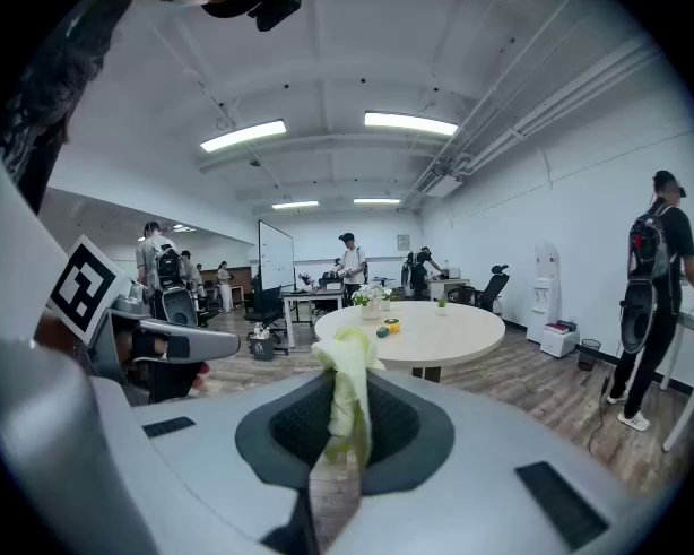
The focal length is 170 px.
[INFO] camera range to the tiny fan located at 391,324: 0.71 meters
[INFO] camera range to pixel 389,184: 4.59 meters
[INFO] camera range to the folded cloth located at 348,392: 0.09 meters
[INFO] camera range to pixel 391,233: 5.80 meters
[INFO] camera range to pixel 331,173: 4.07 meters
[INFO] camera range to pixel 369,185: 4.68 meters
